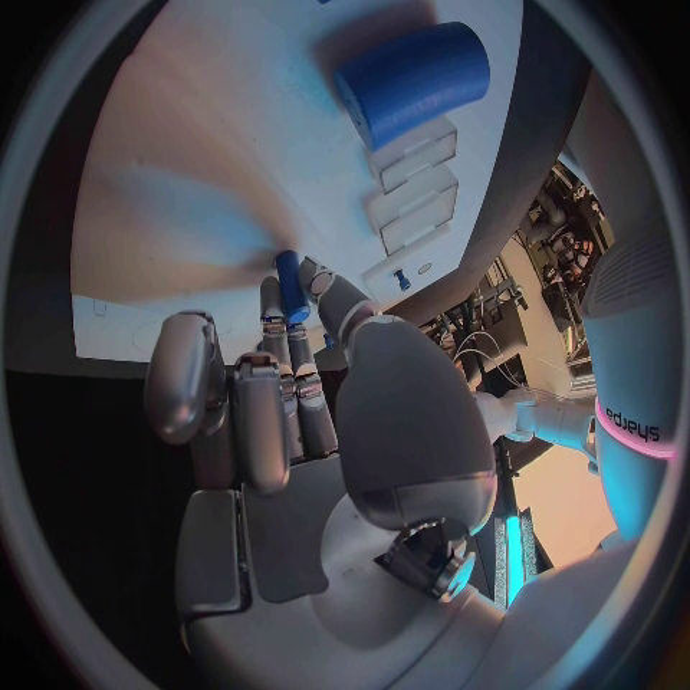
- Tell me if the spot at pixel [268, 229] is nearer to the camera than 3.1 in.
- No.
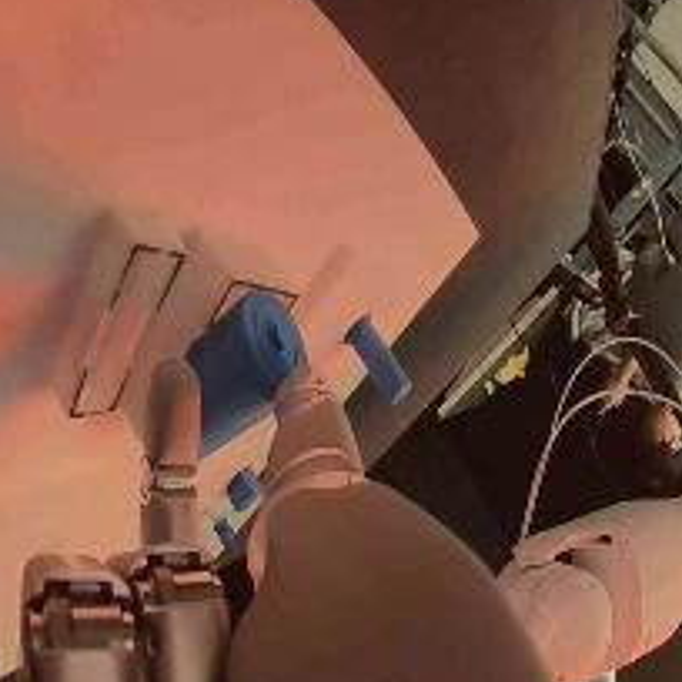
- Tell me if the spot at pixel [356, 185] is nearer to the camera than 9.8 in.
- Yes.
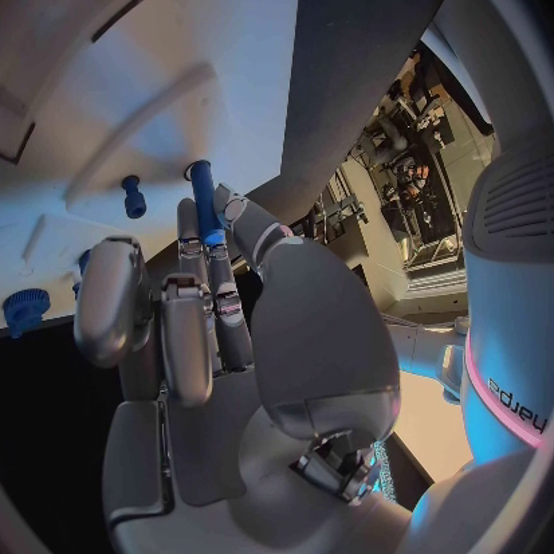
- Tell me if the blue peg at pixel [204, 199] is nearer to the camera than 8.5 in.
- Yes.
